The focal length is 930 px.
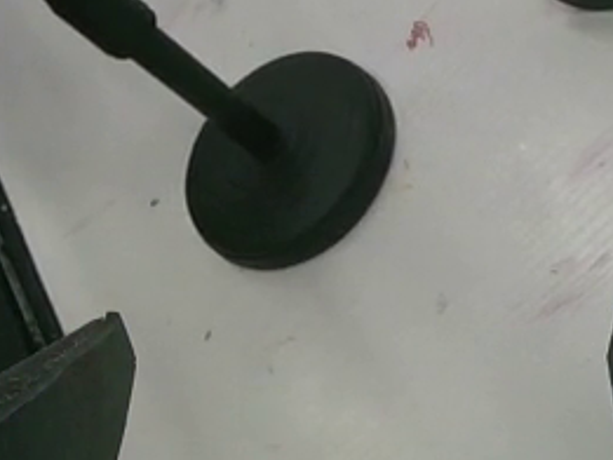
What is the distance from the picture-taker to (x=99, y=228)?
503 mm

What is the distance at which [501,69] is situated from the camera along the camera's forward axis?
1.306 feet

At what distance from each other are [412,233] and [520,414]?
3.69 inches

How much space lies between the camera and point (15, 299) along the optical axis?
1.714ft

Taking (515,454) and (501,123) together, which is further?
(501,123)

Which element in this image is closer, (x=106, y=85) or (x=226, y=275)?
(x=226, y=275)

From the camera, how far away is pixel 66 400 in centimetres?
12.5

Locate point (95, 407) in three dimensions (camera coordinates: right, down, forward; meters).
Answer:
(-0.030, 0.025, 0.136)

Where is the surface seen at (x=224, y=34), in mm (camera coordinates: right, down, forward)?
(-44, -107, 512)

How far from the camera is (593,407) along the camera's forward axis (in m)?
0.32

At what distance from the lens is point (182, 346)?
43.7cm

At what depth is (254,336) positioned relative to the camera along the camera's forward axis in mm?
415

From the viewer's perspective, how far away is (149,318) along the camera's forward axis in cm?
45.6

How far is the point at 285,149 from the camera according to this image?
42.6 centimetres

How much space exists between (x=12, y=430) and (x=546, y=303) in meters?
0.27

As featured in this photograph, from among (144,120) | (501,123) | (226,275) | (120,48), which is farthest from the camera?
(144,120)

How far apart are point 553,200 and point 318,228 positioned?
10.3 cm

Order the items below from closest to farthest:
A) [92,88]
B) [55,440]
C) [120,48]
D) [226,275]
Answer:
[55,440] → [120,48] → [226,275] → [92,88]

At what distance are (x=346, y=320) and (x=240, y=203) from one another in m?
0.08

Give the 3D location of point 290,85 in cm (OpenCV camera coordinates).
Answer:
(-0.7, -6.9, 44.5)

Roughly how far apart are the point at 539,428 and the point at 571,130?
4.79 inches

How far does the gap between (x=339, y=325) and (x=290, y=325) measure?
0.084 ft

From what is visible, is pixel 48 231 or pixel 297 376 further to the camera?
pixel 48 231
